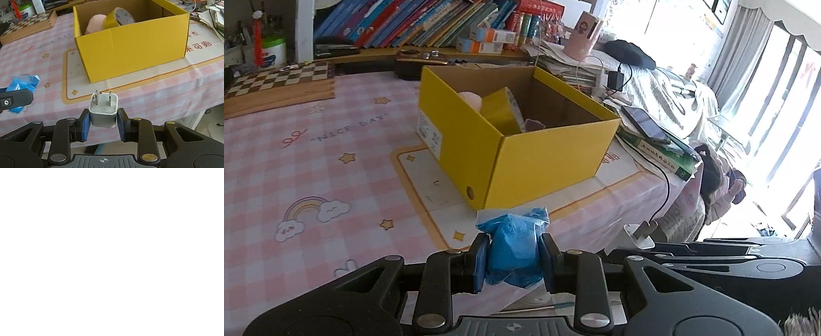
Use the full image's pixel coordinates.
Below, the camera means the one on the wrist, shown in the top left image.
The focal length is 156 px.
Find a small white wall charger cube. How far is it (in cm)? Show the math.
Pixel: (103, 111)
Endpoints: (101, 127), (104, 92)
Size in the image = sqrt((104 - 101)^2 + (127 - 92)^2) = 35 px
True size: about 3.0 cm
Distance = focal length * true size / size in the image = 156 * 3.0 / 35 = 13.4 cm
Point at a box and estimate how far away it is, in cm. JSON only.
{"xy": [131, 49], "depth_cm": 30.3}
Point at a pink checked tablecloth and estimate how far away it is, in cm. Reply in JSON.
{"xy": [156, 93], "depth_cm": 30.3}
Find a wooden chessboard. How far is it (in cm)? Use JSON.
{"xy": [29, 26], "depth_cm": 61.1}
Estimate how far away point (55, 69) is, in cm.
40.9
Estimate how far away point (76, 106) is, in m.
0.307
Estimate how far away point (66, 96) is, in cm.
33.0
